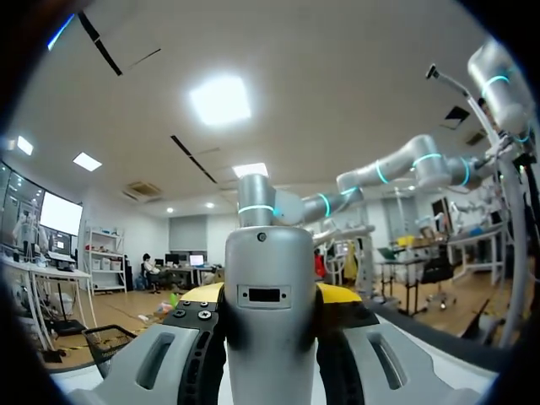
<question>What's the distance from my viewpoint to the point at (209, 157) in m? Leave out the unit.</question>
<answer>2.78</answer>
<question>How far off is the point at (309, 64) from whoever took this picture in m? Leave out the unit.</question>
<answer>1.32</answer>
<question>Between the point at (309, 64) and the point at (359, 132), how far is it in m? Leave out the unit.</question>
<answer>1.43</answer>
